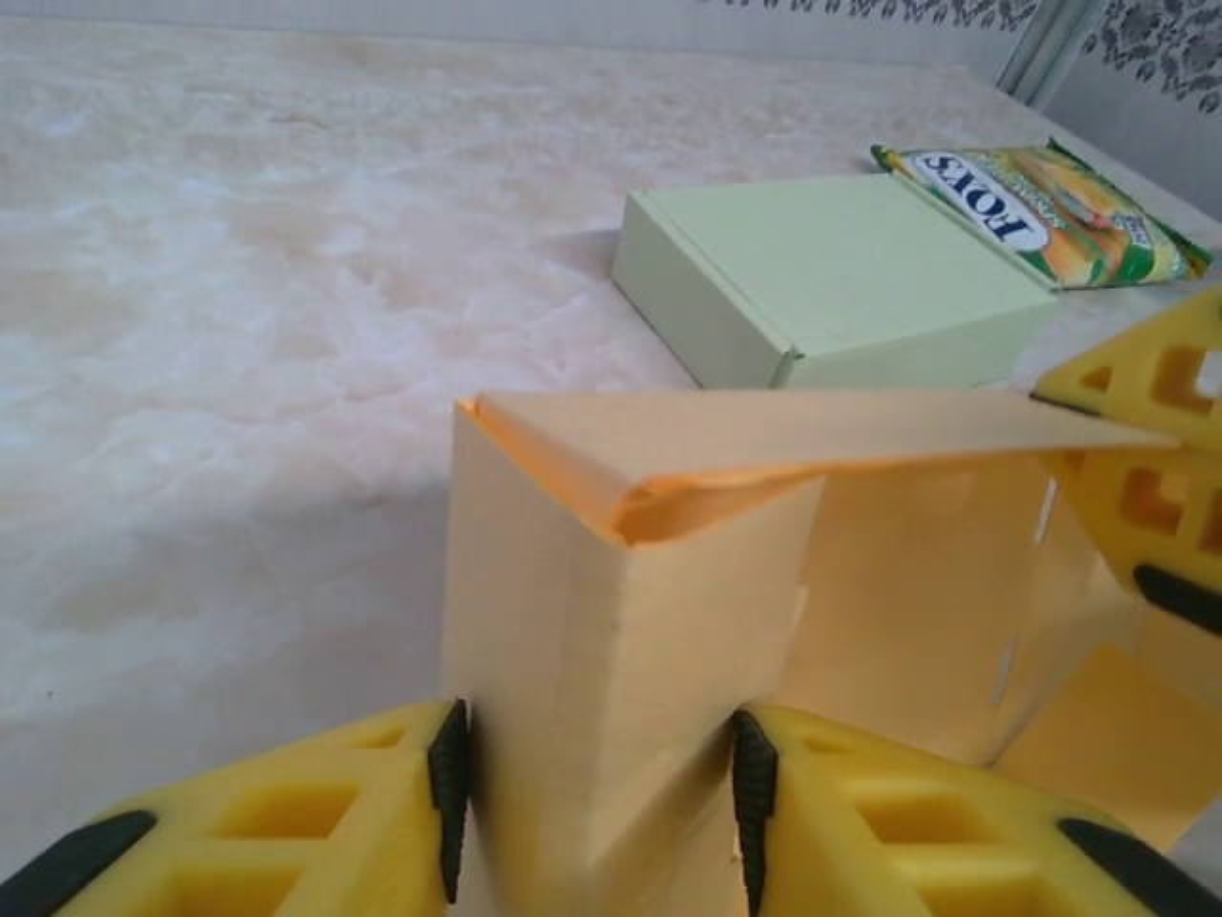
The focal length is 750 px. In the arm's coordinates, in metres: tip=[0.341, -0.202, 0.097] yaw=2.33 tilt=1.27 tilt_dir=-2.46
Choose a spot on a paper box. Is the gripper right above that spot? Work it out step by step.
Paper box: pixel (631, 612)
Where the gripper would land: (604, 739)
Offset right in the image: about -0.006 m, after correcting for the viewing angle (in raw pixels, the point is right of the landing spot)
Offset up in the image: about -0.004 m
Image right, in the arm's axes = (cos(yaw), sin(yaw)) = (cos(2.33), sin(2.33)) = (-0.688, 0.725)
Image up, in the arm's axes = (-sin(yaw), cos(yaw)) = (-0.725, -0.688)
Move = offset right * image right + offset up * image up = -0.006 * (-0.688, 0.725) + (-0.004) * (-0.725, -0.688) = (0.007, -0.002) m
Goal = tip + move = (0.341, -0.202) + (0.007, -0.002) = (0.348, -0.204) m
Length of the move = sqrt(0.007^2 + (-0.002)^2) = 0.007 m
Lined up (within 0.02 m)? 0.007 < 0.02, so yes
